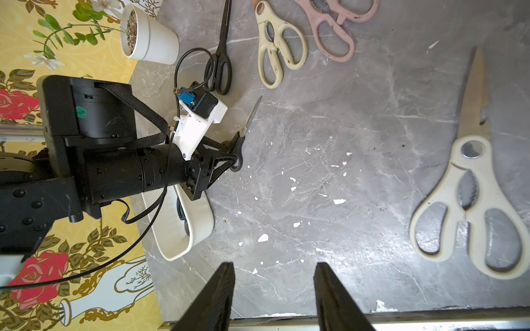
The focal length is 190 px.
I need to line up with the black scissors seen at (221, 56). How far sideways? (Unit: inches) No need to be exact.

I'd say 4 in to the left.

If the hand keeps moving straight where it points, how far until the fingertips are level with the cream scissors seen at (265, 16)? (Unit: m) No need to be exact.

0.29 m ahead.

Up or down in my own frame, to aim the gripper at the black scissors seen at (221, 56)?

You'd move up.

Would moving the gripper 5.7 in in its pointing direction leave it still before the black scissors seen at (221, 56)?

yep

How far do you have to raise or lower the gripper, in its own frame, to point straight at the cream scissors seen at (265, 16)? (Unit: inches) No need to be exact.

Move the gripper 6 in up.

